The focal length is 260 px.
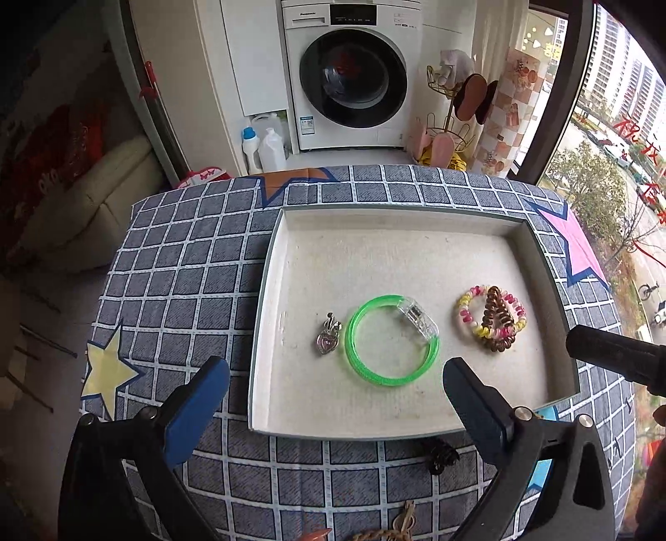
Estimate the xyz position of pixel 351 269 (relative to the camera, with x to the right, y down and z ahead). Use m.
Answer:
(0.015, -0.015, 0.251)

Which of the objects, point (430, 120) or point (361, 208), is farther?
point (430, 120)

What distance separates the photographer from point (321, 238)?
0.272m

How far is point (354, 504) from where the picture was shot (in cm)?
14.7

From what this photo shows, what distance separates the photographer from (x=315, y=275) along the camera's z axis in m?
0.249

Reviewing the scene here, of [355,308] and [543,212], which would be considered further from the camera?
[543,212]

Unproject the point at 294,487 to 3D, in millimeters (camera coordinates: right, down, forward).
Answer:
(-33, 161, 155)

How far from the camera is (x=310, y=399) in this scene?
19.2 centimetres

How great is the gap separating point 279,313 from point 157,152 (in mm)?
1170

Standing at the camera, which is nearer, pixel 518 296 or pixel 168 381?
pixel 168 381

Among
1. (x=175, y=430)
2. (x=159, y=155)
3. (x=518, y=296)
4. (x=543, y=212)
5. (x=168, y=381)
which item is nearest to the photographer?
(x=175, y=430)

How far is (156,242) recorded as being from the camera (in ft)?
0.943

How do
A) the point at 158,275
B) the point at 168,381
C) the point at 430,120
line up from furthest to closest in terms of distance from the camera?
the point at 430,120
the point at 158,275
the point at 168,381

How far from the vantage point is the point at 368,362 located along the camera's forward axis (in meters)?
0.204

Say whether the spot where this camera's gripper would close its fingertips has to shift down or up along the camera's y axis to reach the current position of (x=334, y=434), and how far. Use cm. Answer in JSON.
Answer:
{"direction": "down", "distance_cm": 8.2}

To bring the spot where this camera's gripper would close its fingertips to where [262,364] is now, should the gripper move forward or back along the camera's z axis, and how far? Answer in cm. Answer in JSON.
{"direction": "forward", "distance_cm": 6.1}

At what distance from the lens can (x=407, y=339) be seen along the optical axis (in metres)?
0.212

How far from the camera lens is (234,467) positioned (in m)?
0.162

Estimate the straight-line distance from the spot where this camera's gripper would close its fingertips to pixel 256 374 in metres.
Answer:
0.082

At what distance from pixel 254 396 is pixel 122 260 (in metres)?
0.294

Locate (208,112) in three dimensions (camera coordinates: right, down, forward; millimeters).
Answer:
(-492, -667, 737)

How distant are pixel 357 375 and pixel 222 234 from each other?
0.222m

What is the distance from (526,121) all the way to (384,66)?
584 mm

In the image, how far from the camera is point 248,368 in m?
0.207

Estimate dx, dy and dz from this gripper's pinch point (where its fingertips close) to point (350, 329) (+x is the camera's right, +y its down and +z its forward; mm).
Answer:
(12, 1, 72)

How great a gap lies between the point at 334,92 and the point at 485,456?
1.267 meters

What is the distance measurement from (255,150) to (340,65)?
568 millimetres
